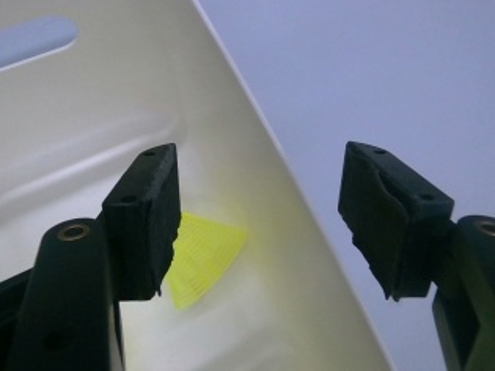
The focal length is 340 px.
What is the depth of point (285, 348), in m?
0.24
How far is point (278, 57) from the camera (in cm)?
30.5
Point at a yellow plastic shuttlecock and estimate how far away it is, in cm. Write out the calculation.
Location: (208, 244)
Edges: (190, 304), (215, 222)
Size in the image = sqrt((215 - 190)^2 + (304 - 222)^2) = 86 px
Real size ≈ 6.0 cm
Depth = focal length * real size / size in the image = 340 * 6.0 / 86 = 23.7 cm
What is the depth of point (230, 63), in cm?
29.7
